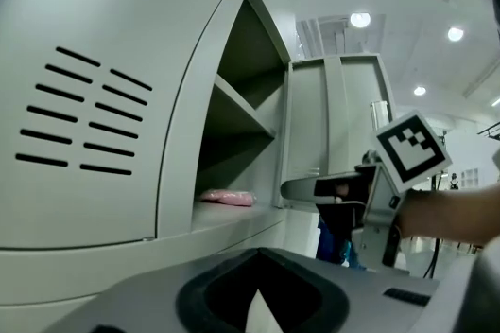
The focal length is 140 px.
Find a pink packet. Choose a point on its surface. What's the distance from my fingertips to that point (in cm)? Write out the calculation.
Where the fingertips would meet: at (266, 245), depth ~ 11.0 cm
Pink packet: at (227, 196), depth ~ 30.1 cm
Ahead = object depth - fingertip depth = 30.1 - 11.0 = 19.1 cm
Right of the fingertips ~ -7.0 cm
Down from the fingertips ~ -1.9 cm
Straight-line distance = sqrt(ahead**2 + right**2 + down**2) = sqrt(19.1**2 + (-7.0)**2 + (-1.9)**2) = 20.4 cm
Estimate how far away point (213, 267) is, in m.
0.07
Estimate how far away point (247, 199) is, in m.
0.30
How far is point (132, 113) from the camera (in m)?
0.07
